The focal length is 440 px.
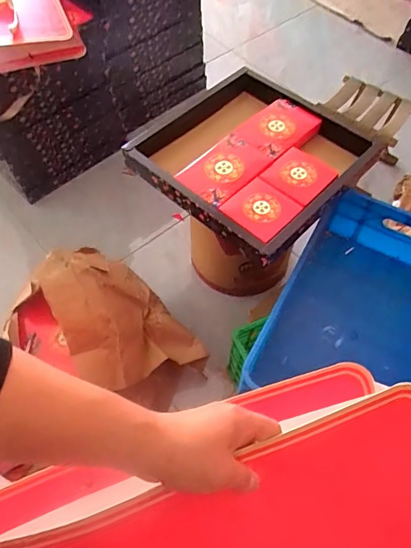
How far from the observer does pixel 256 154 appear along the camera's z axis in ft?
3.374

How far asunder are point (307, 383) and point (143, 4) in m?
1.456

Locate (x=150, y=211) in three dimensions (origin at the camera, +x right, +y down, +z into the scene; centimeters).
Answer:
(-20.8, -23.8, 166.8)

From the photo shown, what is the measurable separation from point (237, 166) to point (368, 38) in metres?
1.721

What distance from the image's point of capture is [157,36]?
1.587 m

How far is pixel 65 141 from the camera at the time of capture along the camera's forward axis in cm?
150.4

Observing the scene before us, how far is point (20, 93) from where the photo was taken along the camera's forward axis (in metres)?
1.203

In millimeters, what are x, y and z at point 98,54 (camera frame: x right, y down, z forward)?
(-347, -712, 1418)

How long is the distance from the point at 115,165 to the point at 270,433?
4.860 feet

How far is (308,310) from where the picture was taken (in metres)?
1.012

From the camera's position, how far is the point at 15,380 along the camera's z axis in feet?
0.878

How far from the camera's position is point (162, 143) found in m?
1.094

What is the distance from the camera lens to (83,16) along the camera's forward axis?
52.96 inches

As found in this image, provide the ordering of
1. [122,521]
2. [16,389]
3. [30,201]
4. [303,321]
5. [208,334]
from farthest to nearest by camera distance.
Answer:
[30,201], [208,334], [303,321], [122,521], [16,389]

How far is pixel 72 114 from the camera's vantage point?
57.20 inches

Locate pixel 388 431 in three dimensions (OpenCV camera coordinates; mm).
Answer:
(161, 139, 385)

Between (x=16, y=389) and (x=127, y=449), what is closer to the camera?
(x=16, y=389)

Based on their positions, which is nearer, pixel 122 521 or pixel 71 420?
pixel 71 420

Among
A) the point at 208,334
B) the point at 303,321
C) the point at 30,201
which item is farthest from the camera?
the point at 30,201

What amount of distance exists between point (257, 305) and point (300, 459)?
0.955m

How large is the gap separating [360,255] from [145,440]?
945mm

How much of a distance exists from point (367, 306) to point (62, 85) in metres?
1.089

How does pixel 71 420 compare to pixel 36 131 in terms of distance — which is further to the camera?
pixel 36 131
